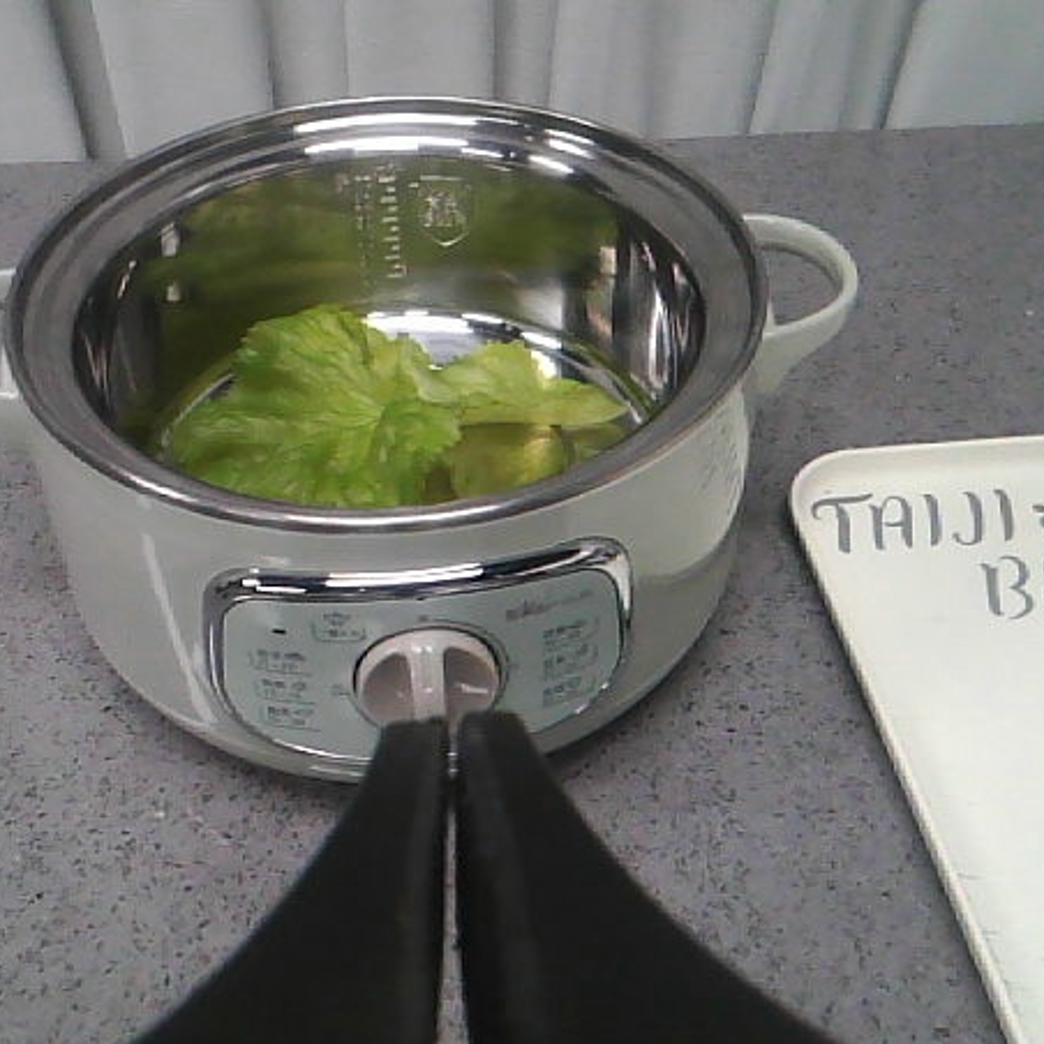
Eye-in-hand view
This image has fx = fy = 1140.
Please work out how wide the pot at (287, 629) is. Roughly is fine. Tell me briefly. Around 250mm across.
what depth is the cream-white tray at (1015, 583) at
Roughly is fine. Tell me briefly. That's 430mm.
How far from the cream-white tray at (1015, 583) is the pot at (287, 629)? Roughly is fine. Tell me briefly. I'd say 287mm.
